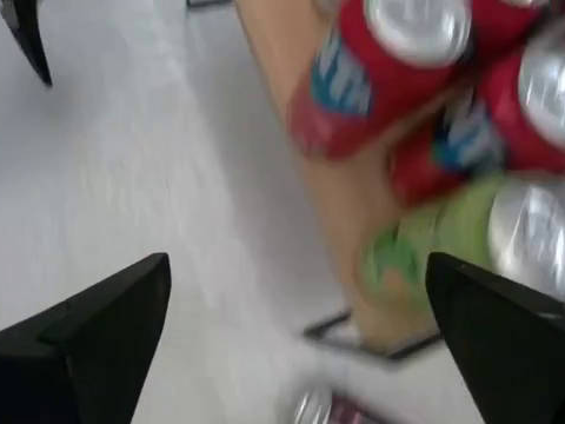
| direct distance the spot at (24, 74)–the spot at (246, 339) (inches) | 14.4 |
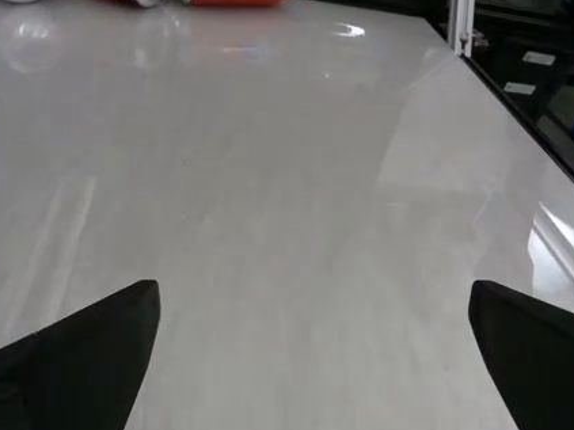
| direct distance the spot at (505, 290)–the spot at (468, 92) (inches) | 13.8 |
